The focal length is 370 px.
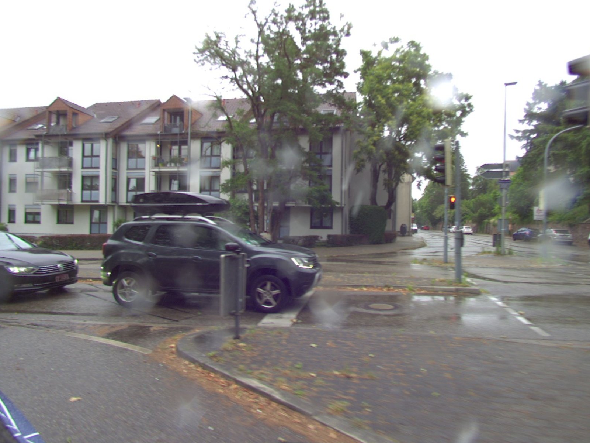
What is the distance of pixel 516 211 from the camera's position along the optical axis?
5008 cm

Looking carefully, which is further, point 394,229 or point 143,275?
point 394,229

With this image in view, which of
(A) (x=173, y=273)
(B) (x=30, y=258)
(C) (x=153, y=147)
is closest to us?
(A) (x=173, y=273)

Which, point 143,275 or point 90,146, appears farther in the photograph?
point 90,146

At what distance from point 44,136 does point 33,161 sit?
225 centimetres

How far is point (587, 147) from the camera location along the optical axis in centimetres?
3392

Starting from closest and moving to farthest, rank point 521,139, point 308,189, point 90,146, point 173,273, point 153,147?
point 173,273 → point 308,189 → point 153,147 → point 90,146 → point 521,139

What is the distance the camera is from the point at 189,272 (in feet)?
21.4

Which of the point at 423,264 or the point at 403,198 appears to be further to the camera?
the point at 403,198

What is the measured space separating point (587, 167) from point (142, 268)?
3984 centimetres

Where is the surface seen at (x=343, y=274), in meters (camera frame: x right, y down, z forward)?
(1.39, 1.49, 10.58)

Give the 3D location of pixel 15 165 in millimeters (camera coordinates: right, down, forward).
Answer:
(-25243, -4913, 33083)

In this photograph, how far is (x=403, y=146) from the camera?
88.2 feet

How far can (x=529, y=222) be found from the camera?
4833cm

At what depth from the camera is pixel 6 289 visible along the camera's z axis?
7.16 meters

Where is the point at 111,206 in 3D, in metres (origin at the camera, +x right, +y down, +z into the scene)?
(-15.12, -1.23, 30.26)

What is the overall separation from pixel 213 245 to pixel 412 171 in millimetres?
22080

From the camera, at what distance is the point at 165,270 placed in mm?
6734

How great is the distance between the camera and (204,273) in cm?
649

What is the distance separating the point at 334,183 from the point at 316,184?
4.47 metres

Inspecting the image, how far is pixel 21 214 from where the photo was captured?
32.8 metres

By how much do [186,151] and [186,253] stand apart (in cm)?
2962

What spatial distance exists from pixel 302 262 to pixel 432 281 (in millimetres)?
4264
